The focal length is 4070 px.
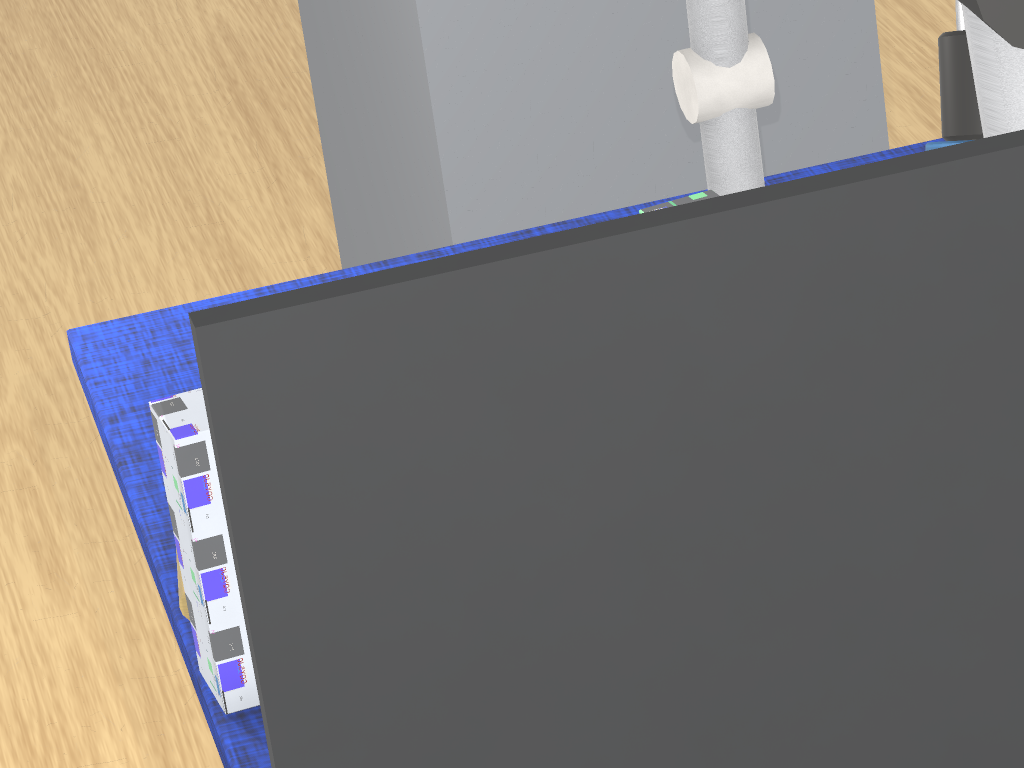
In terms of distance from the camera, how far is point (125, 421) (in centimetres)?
296.2

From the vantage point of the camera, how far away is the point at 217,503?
2.48 m

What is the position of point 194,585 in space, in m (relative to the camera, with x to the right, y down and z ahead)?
(-0.197, 0.125, 2.525)

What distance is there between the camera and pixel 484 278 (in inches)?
78.02

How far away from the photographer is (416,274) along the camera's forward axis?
197.8cm

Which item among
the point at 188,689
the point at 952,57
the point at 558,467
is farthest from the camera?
the point at 188,689

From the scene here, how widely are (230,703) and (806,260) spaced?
0.66m

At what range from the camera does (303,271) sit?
5459mm

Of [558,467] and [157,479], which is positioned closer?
[558,467]

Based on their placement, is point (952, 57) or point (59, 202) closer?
point (952, 57)

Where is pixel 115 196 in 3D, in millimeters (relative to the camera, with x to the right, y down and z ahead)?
(-566, -268, 5805)

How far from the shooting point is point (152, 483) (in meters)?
2.86

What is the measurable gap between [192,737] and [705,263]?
240.4 cm

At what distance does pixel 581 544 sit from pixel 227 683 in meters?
0.54

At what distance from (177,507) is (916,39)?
3573 millimetres

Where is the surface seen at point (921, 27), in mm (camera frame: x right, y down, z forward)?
(603, -525, 5989)

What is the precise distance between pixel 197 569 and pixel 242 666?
0.07 m

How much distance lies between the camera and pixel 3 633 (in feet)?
15.12

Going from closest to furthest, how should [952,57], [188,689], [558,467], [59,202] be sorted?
[558,467] → [952,57] → [188,689] → [59,202]

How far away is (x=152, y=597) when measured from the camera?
4.64m

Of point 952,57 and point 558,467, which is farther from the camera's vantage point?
point 952,57

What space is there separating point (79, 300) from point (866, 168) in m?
3.53

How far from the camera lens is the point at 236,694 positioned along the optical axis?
253.5cm
